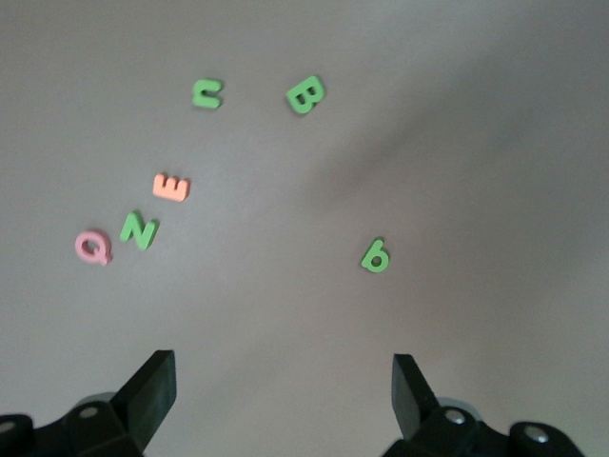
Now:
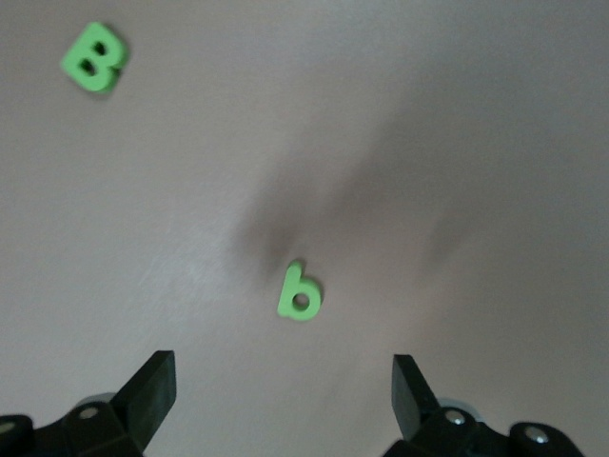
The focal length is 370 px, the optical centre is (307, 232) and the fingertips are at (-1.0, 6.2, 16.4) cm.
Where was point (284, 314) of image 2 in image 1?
[365, 266]
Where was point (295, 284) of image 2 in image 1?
[377, 250]
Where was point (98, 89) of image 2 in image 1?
[303, 112]
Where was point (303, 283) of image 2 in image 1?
[381, 250]
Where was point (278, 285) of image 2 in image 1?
[366, 249]
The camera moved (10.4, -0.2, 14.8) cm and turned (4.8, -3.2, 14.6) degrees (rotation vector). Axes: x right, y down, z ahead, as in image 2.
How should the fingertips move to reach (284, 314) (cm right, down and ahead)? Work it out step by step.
In image 1: (365, 266)
Lens distortion: small
Corrected for the turn = (365, 266) rotated by (-4.8, 3.2, -14.6) degrees = (398, 279)
Parallax in x = 398 - 284 = 114 px
Pixels from centre = 398 - 307 = 91 px
Depth = (focal length * move right - pixels from centre * move ahead) / parallax = (370 * 10.4 - 91 * 14.8) / 114 = (3848 - 1346.8) / 114 = 2501.2 / 114 = 21.9 cm
Right of the camera = (x - centre x) * depth / focal length = (284 - 307) * 21.9 / 370 = -1.4 cm
Down from the camera = (y - centre y) * depth / focal length = (314 - 232) * 21.9 / 370 = 4.9 cm
Offset = (right, down, depth) - fingertips = (-1.4, 4.9, 21.9) - (-1.0, 6.2, 16.4) = (-0.4, -1.3, 5.5) cm
Would the fingertips close on that exact spot? no
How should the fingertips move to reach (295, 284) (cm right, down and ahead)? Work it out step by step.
In image 1: (377, 250)
Lens distortion: small
Corrected for the turn = (377, 250) rotated by (-4.8, 3.2, -14.6) degrees = (405, 260)
Parallax in x = 405 - 295 = 110 px
Pixels from centre = 405 - 307 = 98 px
Depth = (focal length * move right - pixels from centre * move ahead) / parallax = (370 * 10.4 - 98 * 14.8) / 110 = (3848 - 1450.4) / 110 = 2397.6 / 110 = 21.8 cm
Right of the camera = (x - centre x) * depth / focal length = (295 - 307) * 21.8 / 370 = -0.7 cm
Down from the camera = (y - centre y) * depth / focal length = (284 - 232) * 21.8 / 370 = 3.1 cm
Offset = (right, down, depth) - fingertips = (-0.7, 3.1, 21.8) - (-1.0, 6.2, 16.4) = (0.3, -3.1, 5.4) cm
Would the fingertips close on that exact spot? no
